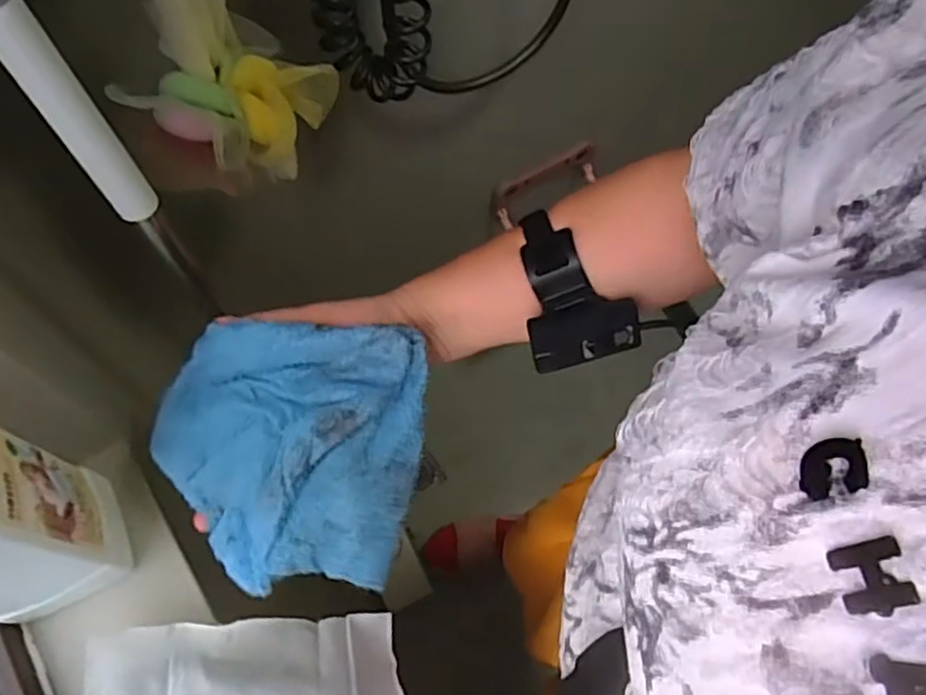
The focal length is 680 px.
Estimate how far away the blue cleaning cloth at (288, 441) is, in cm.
42.3
